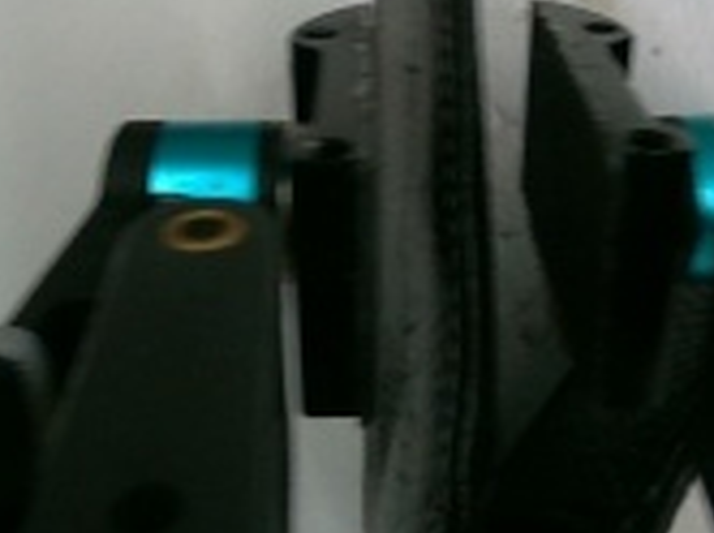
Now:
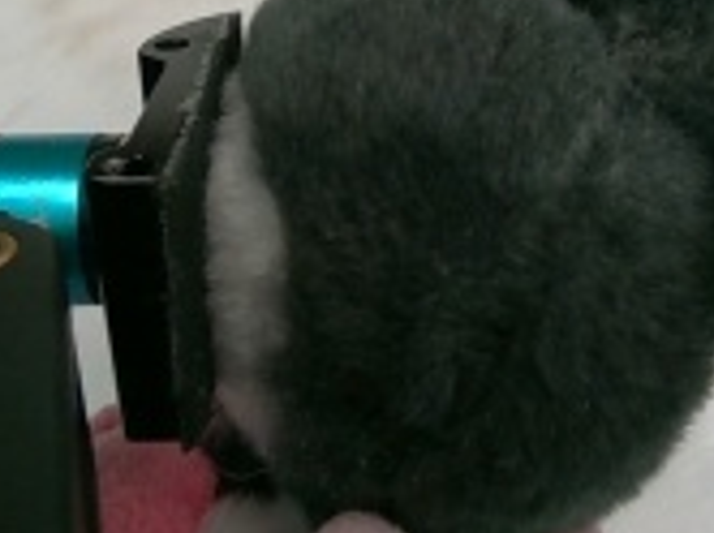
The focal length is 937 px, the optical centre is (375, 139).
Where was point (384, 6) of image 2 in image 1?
moved
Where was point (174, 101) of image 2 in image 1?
on the gripper
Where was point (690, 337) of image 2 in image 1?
on the gripper
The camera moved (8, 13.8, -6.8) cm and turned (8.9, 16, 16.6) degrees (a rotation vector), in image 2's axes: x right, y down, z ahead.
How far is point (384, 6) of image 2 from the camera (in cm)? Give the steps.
In image 1: it moved, so can't triangulate
Depth ≈ 9.1 cm
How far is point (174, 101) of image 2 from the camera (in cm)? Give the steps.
In image 1: it moves with the camera, so can't triangulate
Depth ≈ 9.4 cm
